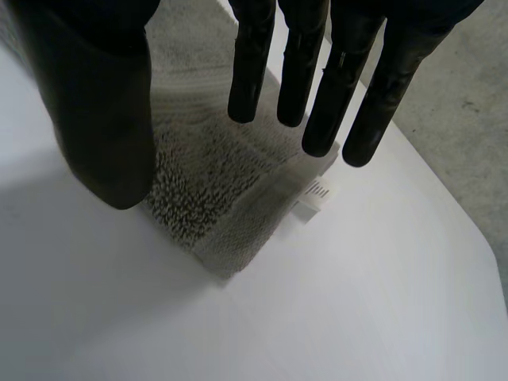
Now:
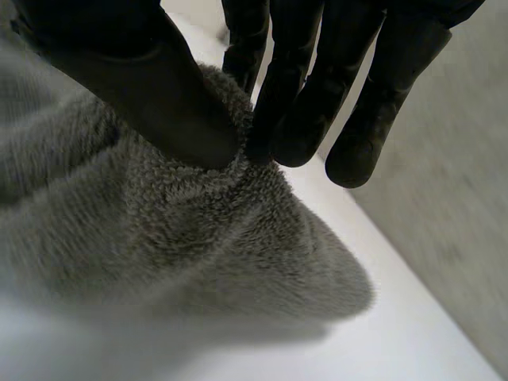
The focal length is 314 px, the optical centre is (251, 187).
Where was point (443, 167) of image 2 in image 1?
out of view
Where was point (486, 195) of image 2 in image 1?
out of view
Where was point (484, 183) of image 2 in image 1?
out of view
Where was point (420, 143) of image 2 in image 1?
out of view
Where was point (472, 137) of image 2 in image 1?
out of view
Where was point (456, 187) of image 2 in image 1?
out of view
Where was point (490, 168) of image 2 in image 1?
out of view
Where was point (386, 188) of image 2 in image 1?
out of view
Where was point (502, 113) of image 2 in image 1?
out of view
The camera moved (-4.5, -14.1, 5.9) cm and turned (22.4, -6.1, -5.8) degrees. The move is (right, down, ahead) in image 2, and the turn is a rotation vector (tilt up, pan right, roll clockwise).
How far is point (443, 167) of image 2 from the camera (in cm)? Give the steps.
In image 1: out of view, so can't triangulate
Depth ≈ 54.0 cm
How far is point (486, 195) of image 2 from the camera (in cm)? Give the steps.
In image 1: out of view, so can't triangulate
Depth ≈ 50.1 cm
